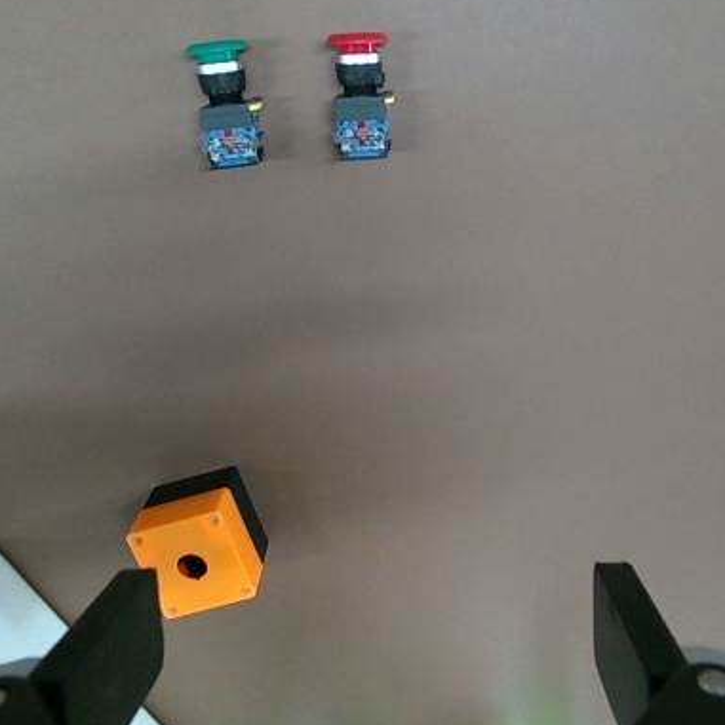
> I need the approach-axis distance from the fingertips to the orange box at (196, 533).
The orange box at (196, 533) is 35 cm ahead.
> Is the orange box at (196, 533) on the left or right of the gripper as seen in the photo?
My answer: left.
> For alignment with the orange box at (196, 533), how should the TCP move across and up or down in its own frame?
Shift 15 cm left and 14 cm down.
